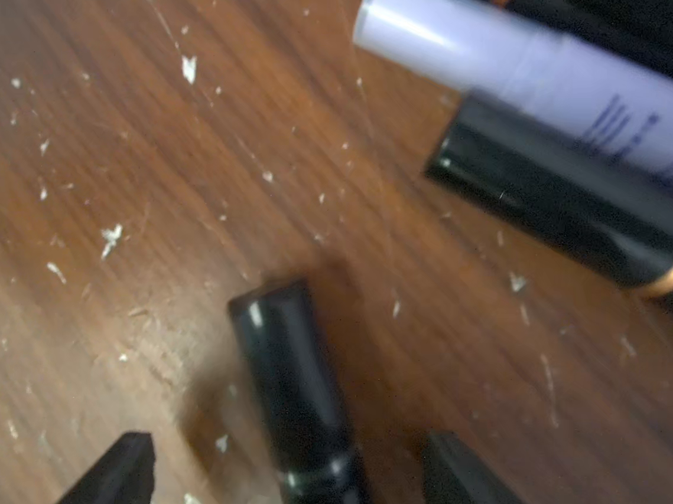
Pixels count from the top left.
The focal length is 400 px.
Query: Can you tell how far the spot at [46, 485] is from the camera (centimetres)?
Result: 10.9
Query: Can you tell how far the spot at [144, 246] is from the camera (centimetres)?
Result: 10.6
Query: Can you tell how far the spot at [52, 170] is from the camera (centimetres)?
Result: 10.6
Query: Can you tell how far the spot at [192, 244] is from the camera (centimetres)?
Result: 10.6
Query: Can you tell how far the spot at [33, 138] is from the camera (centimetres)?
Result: 10.6
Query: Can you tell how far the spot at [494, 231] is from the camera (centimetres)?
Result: 10.6
